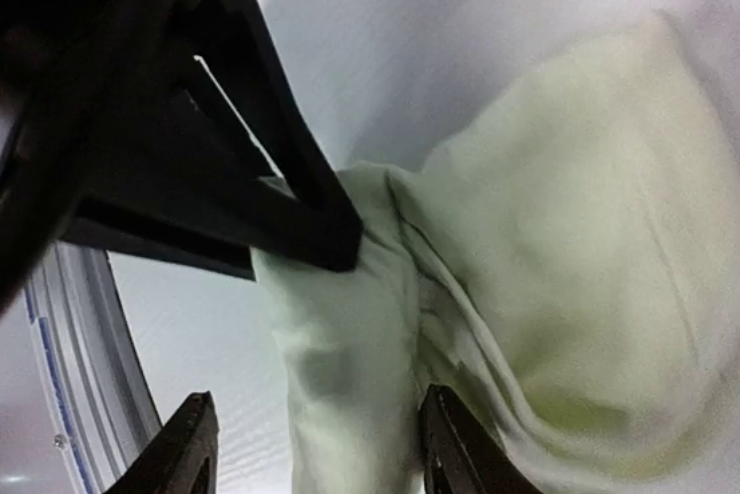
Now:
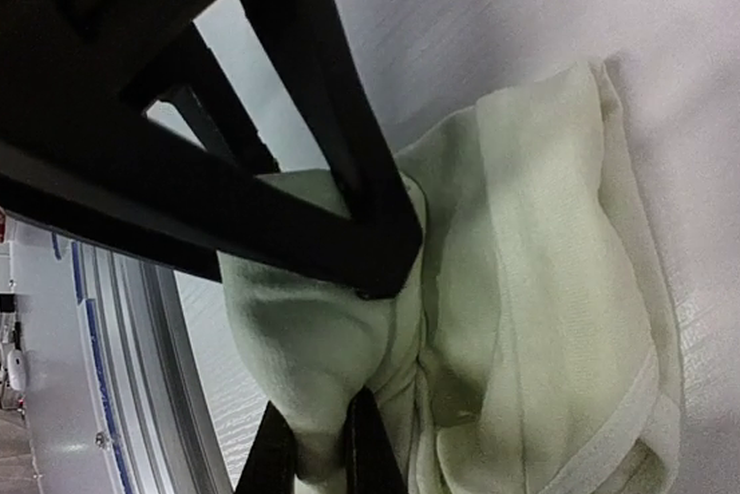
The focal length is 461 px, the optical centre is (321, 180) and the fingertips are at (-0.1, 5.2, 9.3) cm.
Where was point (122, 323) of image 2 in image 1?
[73, 333]
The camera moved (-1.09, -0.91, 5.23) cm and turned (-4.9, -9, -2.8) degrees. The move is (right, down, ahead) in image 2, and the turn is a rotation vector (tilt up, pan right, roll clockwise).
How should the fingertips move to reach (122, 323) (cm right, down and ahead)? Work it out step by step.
In image 1: (73, 333)
Lens distortion: too large to triangulate
Estimated depth ≈ 20.3 cm
Right of the camera ≈ -9.7 cm
Down from the camera ≈ 7.0 cm
Offset = (right, down, depth) − fingertips = (-9.7, 7.0, 20.3) − (-0.1, 5.2, 9.3) = (-9.6, 1.8, 11.0) cm
Would the fingertips close on that exact spot? no
